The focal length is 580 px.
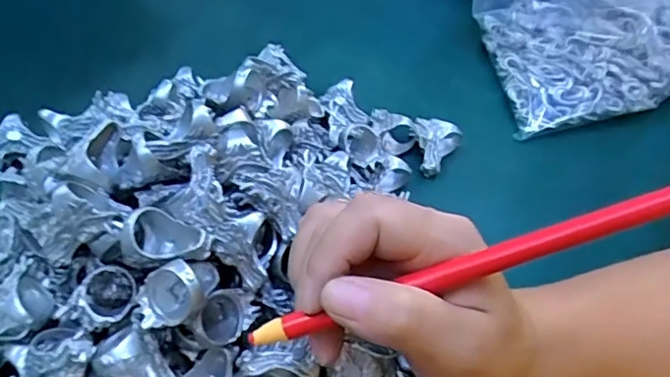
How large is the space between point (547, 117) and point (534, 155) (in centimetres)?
2.8

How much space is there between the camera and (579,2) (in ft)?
1.434

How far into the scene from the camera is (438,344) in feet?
0.645

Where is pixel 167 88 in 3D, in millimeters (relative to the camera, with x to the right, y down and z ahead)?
(-98, -59, 342)

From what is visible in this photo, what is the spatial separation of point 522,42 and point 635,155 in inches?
4.46

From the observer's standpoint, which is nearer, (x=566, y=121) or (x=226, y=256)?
(x=226, y=256)

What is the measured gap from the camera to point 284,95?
0.373 metres

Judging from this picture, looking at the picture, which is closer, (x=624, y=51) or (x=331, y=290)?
(x=331, y=290)

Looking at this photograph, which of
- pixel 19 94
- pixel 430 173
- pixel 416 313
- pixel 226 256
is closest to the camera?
pixel 416 313

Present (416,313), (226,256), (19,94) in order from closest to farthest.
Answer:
(416,313) < (226,256) < (19,94)

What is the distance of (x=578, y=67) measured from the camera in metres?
0.415

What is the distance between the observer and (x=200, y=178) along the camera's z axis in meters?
0.266

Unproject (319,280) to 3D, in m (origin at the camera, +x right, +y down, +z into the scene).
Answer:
(-0.006, 0.032, 0.205)

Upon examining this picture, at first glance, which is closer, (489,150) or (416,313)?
(416,313)

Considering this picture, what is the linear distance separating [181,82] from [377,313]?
10.48 inches

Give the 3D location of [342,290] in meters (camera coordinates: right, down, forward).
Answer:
(0.003, 0.035, 0.200)

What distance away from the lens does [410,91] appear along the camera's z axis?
443 millimetres

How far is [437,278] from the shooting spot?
209mm

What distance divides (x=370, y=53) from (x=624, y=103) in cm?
18.8

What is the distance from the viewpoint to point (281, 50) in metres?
0.436

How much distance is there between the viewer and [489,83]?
0.440 metres

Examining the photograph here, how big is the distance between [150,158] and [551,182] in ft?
0.887

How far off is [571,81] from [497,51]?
6.1 centimetres
